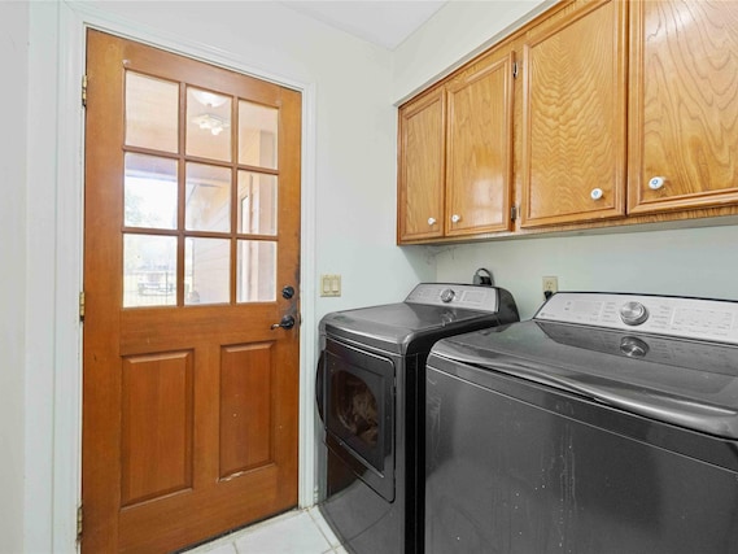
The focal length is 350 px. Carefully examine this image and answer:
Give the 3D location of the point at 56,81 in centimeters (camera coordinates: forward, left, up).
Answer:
(131, 112, 70)

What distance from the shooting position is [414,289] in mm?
2053

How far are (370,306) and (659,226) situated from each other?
1.32 m

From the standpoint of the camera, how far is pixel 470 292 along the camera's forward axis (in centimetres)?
171

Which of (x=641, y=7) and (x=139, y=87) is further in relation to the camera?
(x=139, y=87)

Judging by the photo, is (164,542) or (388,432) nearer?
(388,432)

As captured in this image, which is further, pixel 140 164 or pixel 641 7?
pixel 140 164

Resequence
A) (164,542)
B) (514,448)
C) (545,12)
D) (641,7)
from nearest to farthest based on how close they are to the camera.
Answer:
(514,448) → (641,7) → (545,12) → (164,542)

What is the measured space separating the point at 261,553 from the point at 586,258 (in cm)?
190

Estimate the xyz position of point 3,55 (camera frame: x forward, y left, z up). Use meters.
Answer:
(1.10, 1.09, 0.67)

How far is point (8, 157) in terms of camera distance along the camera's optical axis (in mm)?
1138

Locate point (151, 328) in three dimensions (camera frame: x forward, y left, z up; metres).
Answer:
(1.47, 0.88, -0.21)

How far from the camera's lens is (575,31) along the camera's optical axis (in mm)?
1164

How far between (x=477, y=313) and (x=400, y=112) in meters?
1.28

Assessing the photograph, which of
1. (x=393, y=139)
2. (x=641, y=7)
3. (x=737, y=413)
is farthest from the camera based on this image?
(x=393, y=139)

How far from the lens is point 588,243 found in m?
1.47

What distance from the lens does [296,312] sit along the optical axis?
177 cm

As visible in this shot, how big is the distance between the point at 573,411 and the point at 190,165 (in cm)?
165

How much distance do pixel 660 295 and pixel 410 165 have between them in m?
1.33

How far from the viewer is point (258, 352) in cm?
169

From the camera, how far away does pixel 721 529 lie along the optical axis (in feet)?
1.66

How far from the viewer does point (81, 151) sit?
134 cm

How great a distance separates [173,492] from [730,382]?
6.24 ft
